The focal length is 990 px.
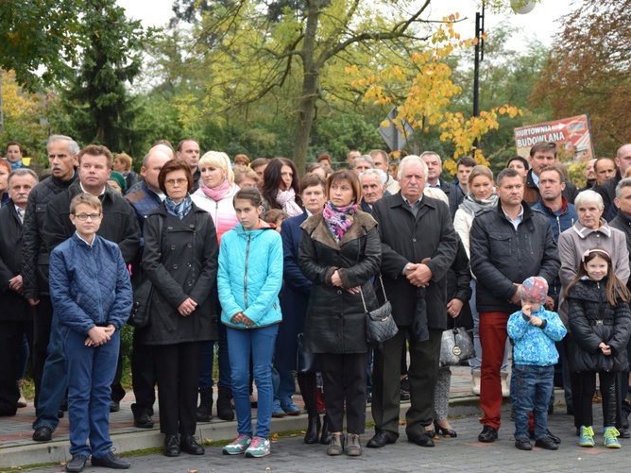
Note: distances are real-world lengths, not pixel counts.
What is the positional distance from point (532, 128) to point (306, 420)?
13.0 metres

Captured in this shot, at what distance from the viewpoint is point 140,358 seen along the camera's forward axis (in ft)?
27.2

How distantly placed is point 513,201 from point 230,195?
252 centimetres

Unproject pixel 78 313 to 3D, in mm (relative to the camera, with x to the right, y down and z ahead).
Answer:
(-1707, 559, 7179)

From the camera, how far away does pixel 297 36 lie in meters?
25.6

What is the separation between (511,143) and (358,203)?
51767mm

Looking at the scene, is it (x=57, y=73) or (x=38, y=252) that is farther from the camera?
(x=57, y=73)

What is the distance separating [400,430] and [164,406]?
2414mm

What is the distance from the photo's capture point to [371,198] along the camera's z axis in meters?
9.39

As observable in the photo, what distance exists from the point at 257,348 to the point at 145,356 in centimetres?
98

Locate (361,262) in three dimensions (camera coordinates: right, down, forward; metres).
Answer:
(0.37, 0.21, 8.01)

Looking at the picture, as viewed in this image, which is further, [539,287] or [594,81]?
[594,81]

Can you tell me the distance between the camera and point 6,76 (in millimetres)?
49717

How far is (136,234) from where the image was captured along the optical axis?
26.7 ft

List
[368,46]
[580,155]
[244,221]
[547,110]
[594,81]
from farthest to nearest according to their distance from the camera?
[547,110] > [594,81] > [368,46] > [580,155] > [244,221]

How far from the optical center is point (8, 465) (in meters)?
7.12

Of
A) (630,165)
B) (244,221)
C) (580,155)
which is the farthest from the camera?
(580,155)

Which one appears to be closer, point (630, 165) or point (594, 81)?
point (630, 165)

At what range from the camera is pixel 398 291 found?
8.41 m

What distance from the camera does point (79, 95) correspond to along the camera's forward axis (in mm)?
29967

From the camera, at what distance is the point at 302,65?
25.8m

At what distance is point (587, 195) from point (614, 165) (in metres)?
2.51

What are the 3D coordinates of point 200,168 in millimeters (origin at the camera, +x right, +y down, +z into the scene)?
(-1045, -619, 9057)
